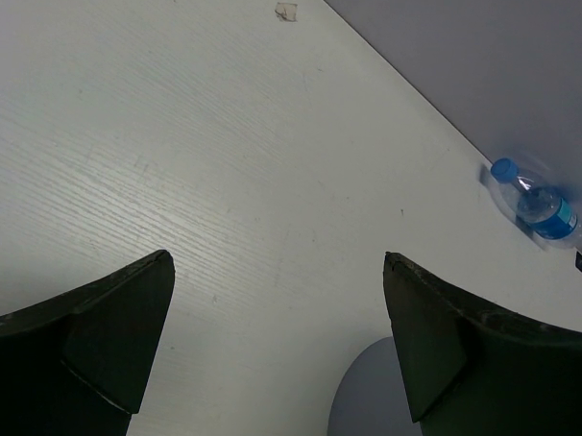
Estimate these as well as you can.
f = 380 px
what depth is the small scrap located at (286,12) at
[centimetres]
39.8

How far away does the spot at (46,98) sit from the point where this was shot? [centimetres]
27.4

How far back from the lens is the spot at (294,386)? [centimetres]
36.3

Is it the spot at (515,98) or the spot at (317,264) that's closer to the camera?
spot at (317,264)

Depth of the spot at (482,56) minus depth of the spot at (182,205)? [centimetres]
10.4

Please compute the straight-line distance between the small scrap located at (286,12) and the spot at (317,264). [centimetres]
26.9

